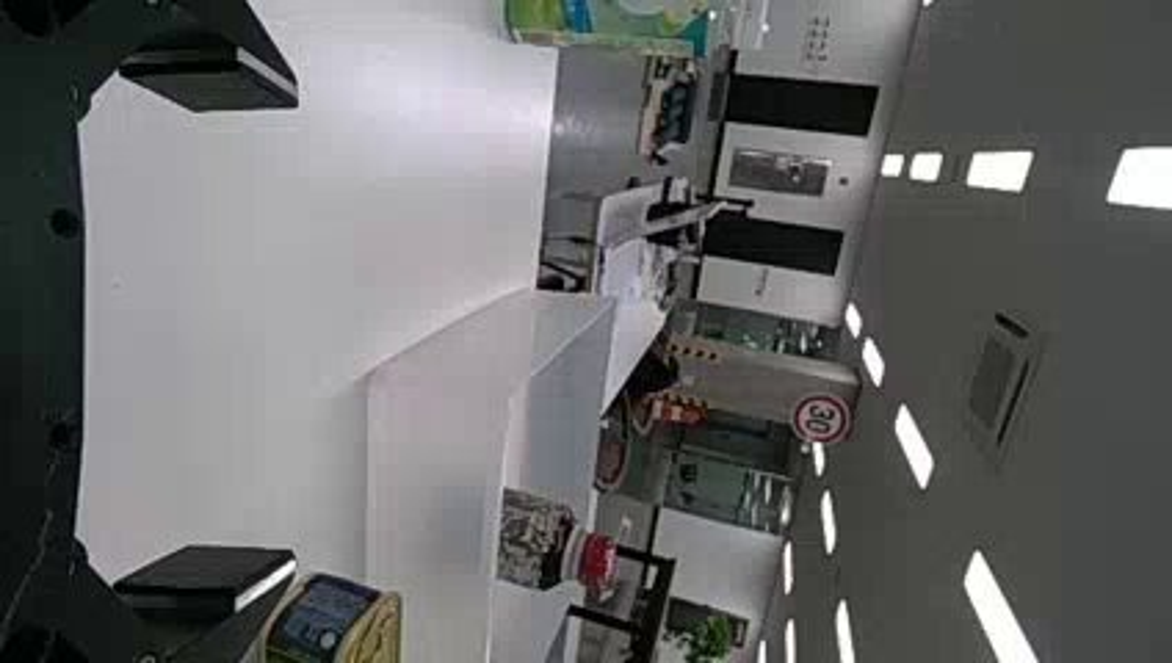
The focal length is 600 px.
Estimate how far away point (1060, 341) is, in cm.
331.9
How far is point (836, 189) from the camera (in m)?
10.37
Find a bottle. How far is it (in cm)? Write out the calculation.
Pixel: (554, 553)
Opposite edges: (555, 586), (561, 506)
Size in pixels = √((561 − 555)² + (586 − 506)²) = 80 px
Real size ≈ 5.5 cm
Depth = focal length × real size ÷ size in pixels = 600 × 5.5 ÷ 80 = 41.2 cm
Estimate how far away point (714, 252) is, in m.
11.37
